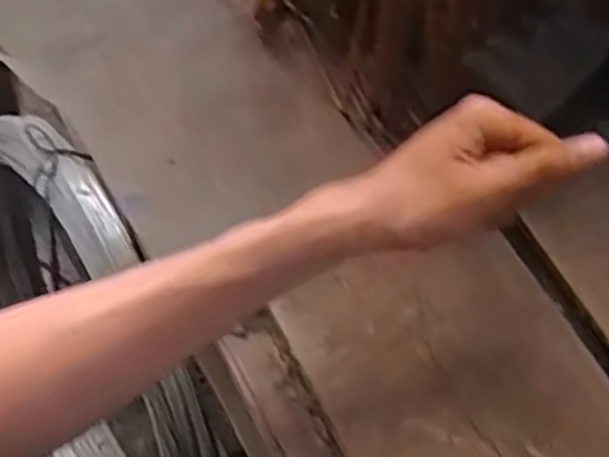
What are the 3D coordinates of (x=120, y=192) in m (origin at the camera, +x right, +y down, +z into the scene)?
(-0.124, -0.025, 0.552)

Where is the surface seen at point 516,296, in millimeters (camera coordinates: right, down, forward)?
(135, 43, 507)

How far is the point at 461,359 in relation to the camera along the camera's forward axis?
18.98 inches

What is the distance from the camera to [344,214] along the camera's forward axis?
0.39 meters

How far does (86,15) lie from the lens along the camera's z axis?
631mm

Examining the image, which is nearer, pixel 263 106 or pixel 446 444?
pixel 446 444

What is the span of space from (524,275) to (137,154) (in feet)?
0.90

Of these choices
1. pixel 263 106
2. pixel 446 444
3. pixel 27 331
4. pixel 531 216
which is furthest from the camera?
pixel 263 106

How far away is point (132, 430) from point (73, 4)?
38.40 inches

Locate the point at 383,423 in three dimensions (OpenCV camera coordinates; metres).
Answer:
(0.046, 0.112, 0.464)

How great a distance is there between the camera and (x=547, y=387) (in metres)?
0.48

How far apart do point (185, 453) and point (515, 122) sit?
70.0 centimetres

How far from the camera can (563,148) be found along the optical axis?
0.37 meters

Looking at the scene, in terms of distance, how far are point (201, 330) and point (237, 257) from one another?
0.04 meters

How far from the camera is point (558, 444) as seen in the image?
18.19 inches

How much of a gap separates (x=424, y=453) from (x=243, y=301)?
0.15 metres

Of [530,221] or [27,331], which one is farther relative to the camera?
[530,221]

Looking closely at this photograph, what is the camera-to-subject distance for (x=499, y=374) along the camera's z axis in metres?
0.48

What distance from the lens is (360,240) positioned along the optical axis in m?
0.39

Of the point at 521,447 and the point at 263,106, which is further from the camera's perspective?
the point at 263,106

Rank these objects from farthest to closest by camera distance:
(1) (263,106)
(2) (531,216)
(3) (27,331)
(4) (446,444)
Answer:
(1) (263,106) > (2) (531,216) > (4) (446,444) > (3) (27,331)

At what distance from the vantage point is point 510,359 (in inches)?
19.17

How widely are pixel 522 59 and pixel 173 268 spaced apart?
0.38 meters
